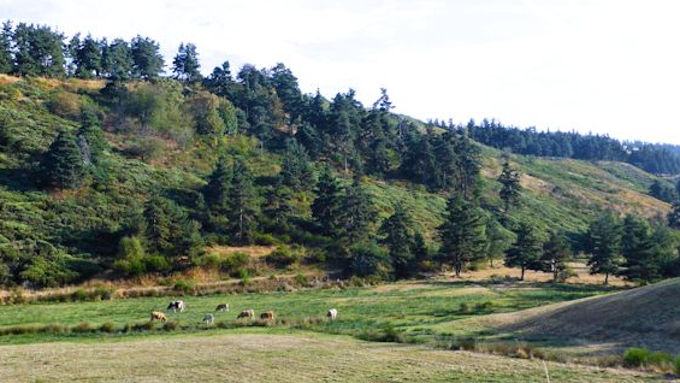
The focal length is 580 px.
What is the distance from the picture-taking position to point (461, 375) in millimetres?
23410

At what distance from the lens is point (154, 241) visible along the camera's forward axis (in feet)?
231

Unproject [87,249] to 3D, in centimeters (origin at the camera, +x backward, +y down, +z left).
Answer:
(-6866, 678, 2937)

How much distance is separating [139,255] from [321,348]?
4262 cm

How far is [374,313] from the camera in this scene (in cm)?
4801

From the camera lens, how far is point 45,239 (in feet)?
220

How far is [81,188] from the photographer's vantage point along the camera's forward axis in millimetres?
79203

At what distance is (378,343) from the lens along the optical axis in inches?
1286

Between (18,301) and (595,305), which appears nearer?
(595,305)

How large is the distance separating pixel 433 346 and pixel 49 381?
18336 millimetres

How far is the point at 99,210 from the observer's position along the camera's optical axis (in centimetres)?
7599

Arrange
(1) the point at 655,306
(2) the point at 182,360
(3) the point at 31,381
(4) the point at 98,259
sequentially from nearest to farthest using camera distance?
(3) the point at 31,381 < (2) the point at 182,360 < (1) the point at 655,306 < (4) the point at 98,259

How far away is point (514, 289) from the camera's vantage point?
6637 centimetres

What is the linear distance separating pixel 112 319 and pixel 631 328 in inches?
1396

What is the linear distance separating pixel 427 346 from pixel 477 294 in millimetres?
31906

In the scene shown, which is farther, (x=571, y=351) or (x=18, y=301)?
(x=18, y=301)

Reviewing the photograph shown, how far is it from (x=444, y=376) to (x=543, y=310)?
22.1 metres

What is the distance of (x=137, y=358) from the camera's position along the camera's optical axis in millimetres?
27593

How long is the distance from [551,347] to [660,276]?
4906 cm

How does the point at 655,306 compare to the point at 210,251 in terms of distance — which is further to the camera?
the point at 210,251

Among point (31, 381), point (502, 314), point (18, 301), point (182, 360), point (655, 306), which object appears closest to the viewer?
point (31, 381)

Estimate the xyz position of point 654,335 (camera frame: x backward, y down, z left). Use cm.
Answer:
(-3178, 790, -1725)

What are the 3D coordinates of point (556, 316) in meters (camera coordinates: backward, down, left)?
(-39.54, 8.48, -14.76)
